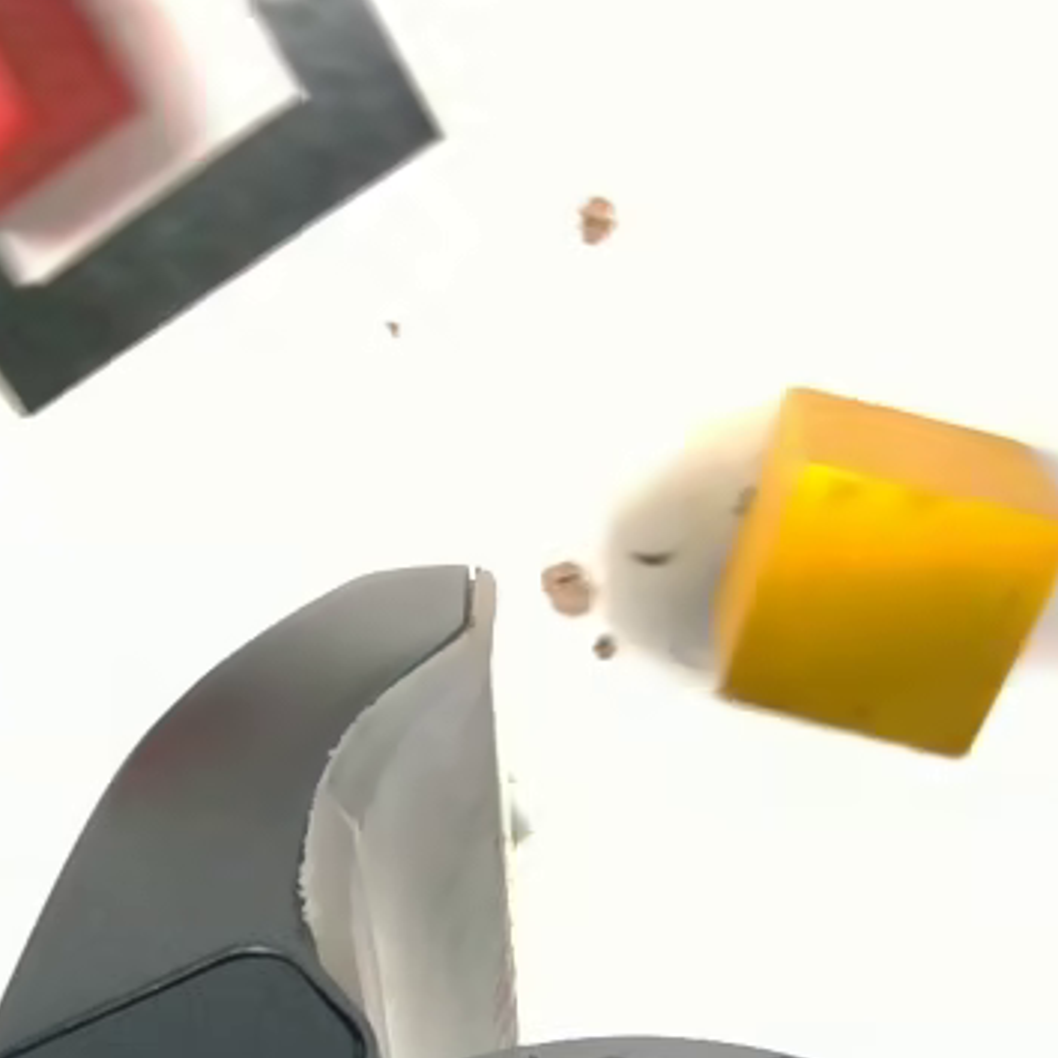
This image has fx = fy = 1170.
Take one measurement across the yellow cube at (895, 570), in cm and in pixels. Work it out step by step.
Real span ≈ 5.1 cm
Edge pixels: (855, 728), (934, 421)
Apparent span = √((934 - 855)² + (728 - 421)²) = 317 px
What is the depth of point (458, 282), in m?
0.195
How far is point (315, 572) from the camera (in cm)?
22.7
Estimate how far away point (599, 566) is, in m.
0.217
